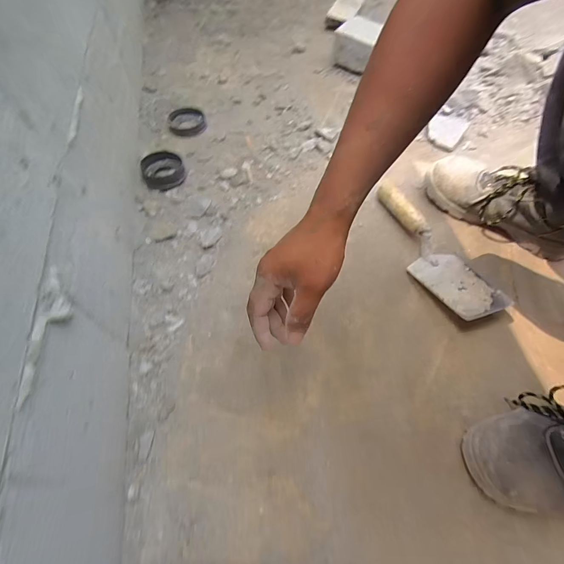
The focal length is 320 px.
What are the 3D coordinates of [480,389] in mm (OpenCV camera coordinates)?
(280, 152, 451)

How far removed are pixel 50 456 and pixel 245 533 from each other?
0.744 feet

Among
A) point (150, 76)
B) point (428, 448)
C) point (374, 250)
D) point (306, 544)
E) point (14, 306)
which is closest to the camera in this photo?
point (14, 306)

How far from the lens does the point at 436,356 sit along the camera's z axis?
0.467 m

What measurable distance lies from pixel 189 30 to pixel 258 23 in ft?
0.748

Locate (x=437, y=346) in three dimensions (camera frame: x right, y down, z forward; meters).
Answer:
(0.231, 0.095, 0.475)

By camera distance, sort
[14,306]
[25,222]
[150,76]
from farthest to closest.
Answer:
[150,76], [25,222], [14,306]

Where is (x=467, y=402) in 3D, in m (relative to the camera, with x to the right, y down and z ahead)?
(0.256, 0.166, 0.441)

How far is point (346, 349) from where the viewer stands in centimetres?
46.5

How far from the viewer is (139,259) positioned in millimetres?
547

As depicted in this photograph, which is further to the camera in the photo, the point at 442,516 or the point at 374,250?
the point at 374,250

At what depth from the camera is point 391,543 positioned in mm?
364

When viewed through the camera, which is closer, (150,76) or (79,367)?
(79,367)

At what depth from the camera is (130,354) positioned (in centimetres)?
46.1

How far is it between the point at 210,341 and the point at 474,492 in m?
0.389

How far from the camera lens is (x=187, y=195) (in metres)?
0.627

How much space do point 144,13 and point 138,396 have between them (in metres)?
1.274

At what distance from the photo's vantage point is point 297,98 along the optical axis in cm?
82.3

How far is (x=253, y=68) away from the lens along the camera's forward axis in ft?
2.946

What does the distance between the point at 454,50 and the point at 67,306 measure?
1.293 ft

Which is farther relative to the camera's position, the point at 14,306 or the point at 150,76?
the point at 150,76

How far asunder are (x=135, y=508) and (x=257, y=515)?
0.141 m

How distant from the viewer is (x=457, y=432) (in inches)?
16.74
